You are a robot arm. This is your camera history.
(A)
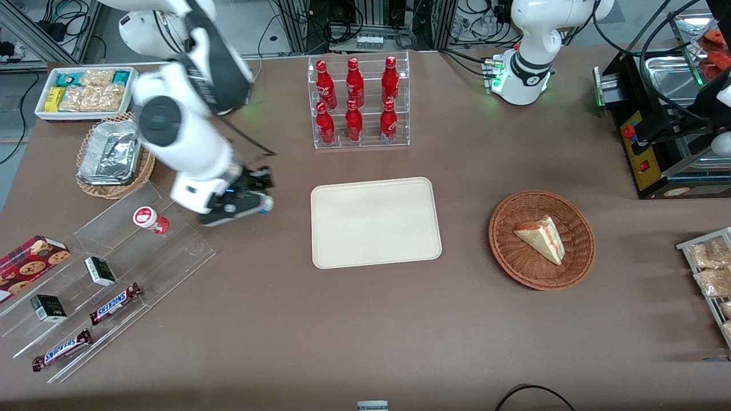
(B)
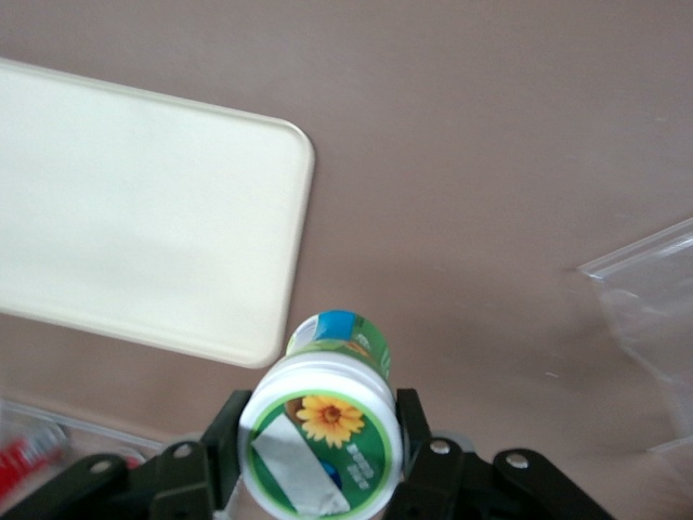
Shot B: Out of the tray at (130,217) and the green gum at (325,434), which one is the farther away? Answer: The tray.
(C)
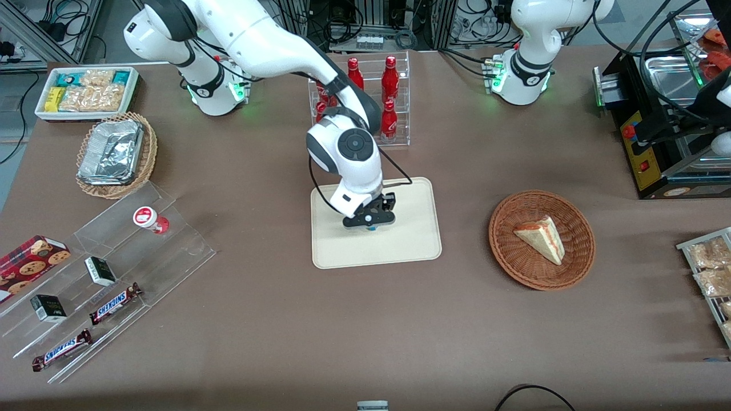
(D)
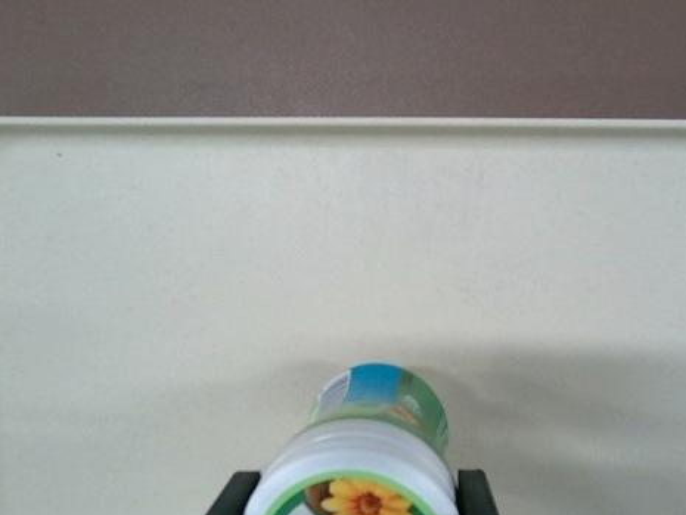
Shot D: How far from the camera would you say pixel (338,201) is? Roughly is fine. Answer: 242 mm.
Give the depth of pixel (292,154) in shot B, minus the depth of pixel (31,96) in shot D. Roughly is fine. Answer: 160 mm.
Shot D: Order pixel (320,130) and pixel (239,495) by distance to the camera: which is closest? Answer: Pixel (239,495).
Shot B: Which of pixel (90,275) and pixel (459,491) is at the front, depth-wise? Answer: Pixel (459,491).
